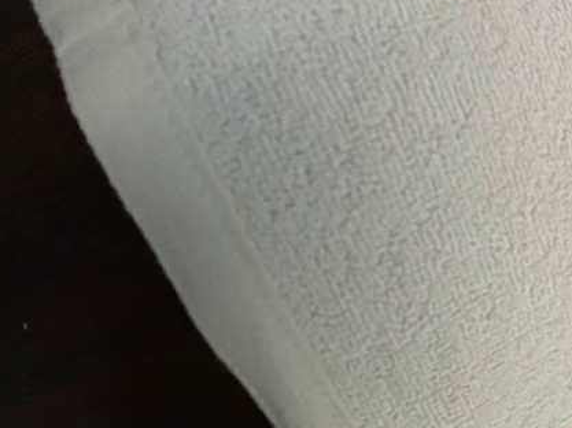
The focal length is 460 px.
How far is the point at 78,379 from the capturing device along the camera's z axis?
7.8 cm

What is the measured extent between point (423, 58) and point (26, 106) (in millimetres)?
69

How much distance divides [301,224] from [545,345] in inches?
2.49

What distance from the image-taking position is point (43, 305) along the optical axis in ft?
0.247

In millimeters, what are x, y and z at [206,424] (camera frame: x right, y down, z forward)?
(-16, 41, 83)

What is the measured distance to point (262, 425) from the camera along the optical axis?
0.084 metres

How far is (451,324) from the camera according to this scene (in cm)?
8.5

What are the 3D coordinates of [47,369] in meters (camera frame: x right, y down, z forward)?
(-0.046, 0.029, 0.077)

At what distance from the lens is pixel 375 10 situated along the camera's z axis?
7.4cm

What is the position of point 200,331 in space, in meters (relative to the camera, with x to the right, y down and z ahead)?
(-0.015, 0.021, 0.080)

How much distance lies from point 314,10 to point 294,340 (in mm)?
58

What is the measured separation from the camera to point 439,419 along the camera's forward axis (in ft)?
0.291

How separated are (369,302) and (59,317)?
5.7 cm

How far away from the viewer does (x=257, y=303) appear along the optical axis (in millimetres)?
80

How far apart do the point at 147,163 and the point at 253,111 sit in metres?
0.019

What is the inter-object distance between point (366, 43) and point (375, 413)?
0.071m

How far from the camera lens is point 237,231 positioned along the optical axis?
78 mm

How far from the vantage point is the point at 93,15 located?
0.226 feet
